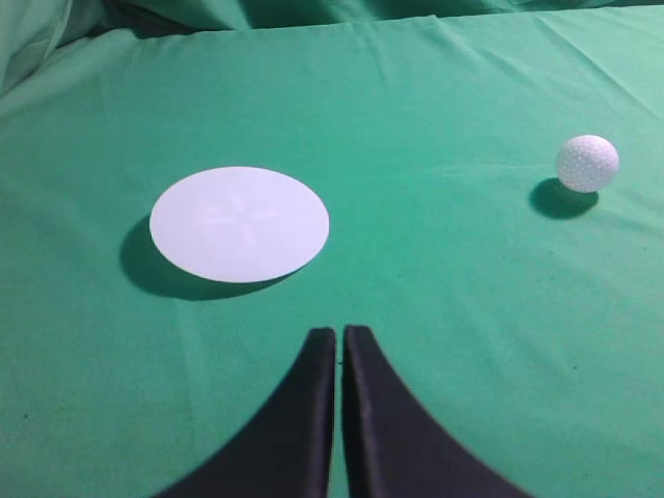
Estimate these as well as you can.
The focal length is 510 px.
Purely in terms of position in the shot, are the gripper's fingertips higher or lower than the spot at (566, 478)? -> Higher.
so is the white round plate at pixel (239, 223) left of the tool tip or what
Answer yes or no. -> Yes.
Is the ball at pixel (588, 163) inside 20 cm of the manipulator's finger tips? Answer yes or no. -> No.
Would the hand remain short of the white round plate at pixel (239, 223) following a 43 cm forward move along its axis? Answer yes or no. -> No.
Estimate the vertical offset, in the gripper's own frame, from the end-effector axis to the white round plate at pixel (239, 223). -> 4.8 cm down.
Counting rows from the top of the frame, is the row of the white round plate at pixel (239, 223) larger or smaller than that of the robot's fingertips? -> Smaller.
